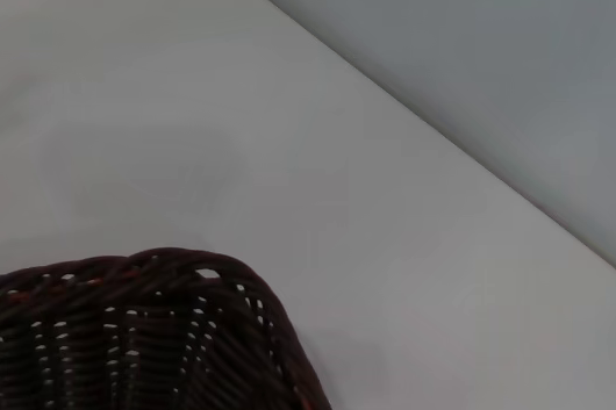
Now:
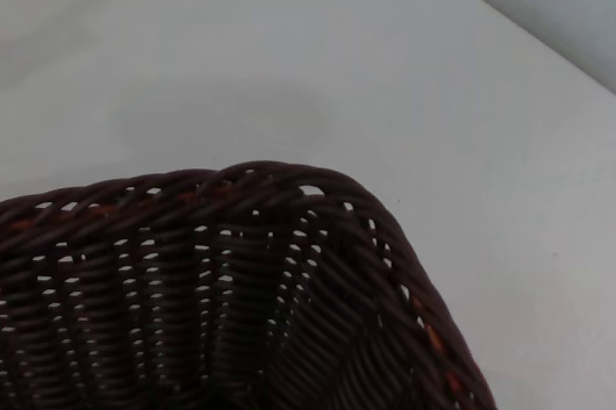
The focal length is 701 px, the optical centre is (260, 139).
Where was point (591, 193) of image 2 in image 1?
[470, 256]
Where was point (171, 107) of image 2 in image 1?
[94, 182]
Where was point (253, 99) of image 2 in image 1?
[172, 173]
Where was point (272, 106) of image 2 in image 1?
[189, 180]
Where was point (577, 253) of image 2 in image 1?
[457, 311]
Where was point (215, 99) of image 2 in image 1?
[136, 174]
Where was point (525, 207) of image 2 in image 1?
[413, 270]
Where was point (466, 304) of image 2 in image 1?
[360, 361]
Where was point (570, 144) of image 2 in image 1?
[452, 212]
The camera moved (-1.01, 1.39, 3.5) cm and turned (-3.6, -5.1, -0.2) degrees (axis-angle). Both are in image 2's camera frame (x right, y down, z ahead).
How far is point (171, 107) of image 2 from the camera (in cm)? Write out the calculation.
Same point in image 1: (94, 182)
Lens distortion: small
With the camera's turn undone = (94, 182) rotated by (3.6, 5.1, 0.2) degrees = (159, 137)
Disparity in y = 137 − 107 = 30 px
Pixels from centre = 137 − 139 = -2 px
Depth = (focal length × move down − pixels from centre × move ahead) ÷ disparity = (701 × 1.39 − (-2) × 3.5) ÷ 30 = (974.39 − (-7)) ÷ 30 = 981.39 ÷ 30 = 32.7 cm
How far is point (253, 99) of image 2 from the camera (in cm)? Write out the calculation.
Same point in image 1: (172, 173)
Lens distortion: small
With the camera's turn undone = (172, 173) rotated by (3.6, 5.1, 0.2) degrees = (235, 129)
Disparity in y = 129 − 99 = 30 px
Pixels from centre = 129 − 139 = -10 px
Depth = (focal length × move down − pixels from centre × move ahead) ÷ disparity = (701 × 1.39 − (-10) × 3.5) ÷ 30 = (974.39 − (-35)) ÷ 30 = 1009.39 ÷ 30 = 33.6 cm
